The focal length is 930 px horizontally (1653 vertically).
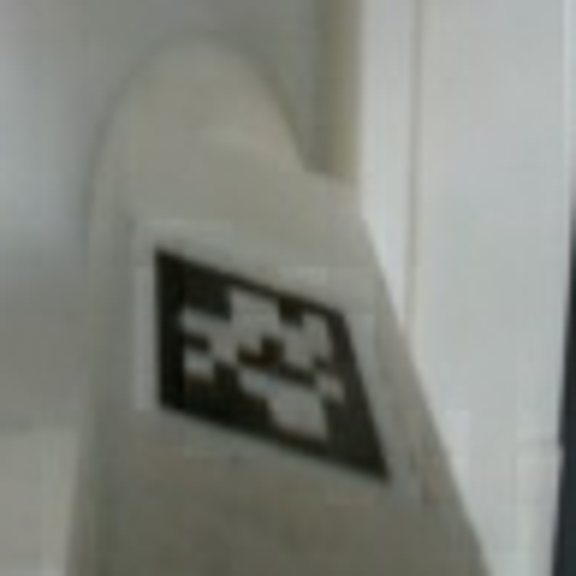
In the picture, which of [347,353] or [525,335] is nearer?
[347,353]

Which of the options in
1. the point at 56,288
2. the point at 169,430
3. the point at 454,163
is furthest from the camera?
the point at 56,288

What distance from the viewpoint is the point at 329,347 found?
3.68 inches

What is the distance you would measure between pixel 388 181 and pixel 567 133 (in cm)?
2.3

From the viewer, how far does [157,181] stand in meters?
0.108

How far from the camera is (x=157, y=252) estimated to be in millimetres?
97

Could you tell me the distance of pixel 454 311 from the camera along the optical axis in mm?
126

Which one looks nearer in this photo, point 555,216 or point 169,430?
point 169,430

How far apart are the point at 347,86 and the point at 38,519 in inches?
2.20

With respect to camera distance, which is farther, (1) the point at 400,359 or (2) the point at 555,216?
(2) the point at 555,216

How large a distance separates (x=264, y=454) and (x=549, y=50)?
0.191 feet

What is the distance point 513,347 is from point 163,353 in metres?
0.059

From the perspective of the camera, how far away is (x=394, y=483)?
0.268 ft

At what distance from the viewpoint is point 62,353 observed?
14.7 centimetres

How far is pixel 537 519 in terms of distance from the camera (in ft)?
0.443

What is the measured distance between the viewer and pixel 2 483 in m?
0.139

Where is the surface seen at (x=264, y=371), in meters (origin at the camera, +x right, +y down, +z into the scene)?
(-0.002, 0.004, 0.088)

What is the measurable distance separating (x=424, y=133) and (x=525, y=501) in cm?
3.4

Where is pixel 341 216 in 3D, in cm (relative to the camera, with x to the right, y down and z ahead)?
(0.6, -0.5, 11.5)

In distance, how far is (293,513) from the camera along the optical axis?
0.076 meters

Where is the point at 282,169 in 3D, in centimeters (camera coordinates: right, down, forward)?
(-0.1, -0.9, 12.2)

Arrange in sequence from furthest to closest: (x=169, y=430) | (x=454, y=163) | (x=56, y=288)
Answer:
(x=56, y=288) → (x=454, y=163) → (x=169, y=430)

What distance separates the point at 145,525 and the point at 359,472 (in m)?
0.020
